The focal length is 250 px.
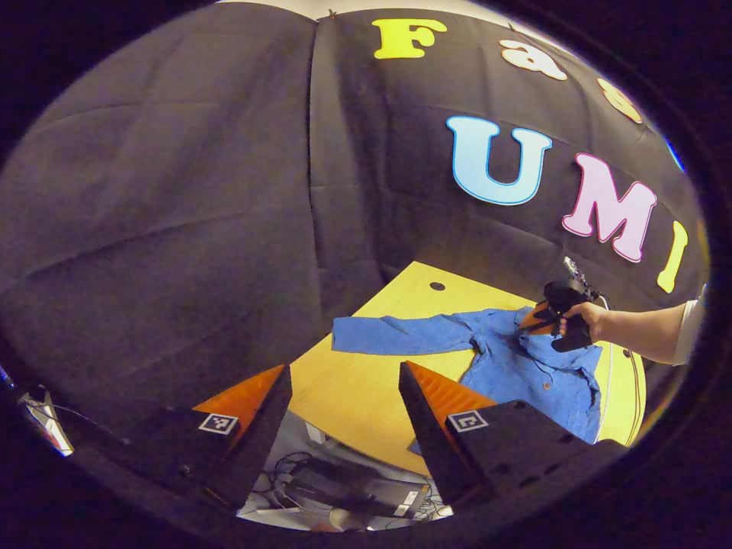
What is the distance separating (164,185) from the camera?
0.387 meters

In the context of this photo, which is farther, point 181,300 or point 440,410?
point 181,300

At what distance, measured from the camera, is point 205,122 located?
39.7 cm

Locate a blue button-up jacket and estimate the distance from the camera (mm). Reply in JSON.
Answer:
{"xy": [525, 365], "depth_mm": 434}

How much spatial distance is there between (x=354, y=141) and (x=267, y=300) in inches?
27.72

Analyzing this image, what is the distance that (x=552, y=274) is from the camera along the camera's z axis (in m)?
0.660

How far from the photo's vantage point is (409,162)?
29.56 inches

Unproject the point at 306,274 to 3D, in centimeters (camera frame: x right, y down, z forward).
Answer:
(-20.6, 0.1, 83.3)

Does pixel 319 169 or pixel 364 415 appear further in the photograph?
pixel 319 169

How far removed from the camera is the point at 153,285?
434mm

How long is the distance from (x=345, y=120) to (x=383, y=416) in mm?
979

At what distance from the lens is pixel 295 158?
2.141 ft

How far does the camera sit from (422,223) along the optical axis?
0.851m

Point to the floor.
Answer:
(293, 438)

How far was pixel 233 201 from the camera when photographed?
555mm

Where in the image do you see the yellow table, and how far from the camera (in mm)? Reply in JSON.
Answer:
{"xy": [357, 381], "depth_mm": 404}

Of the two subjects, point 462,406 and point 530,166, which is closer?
point 462,406

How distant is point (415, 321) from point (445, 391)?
47.5 centimetres

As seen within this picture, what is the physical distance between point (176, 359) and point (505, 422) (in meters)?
0.785

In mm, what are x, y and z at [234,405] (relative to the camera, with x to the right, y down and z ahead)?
(-58, 68, 84)
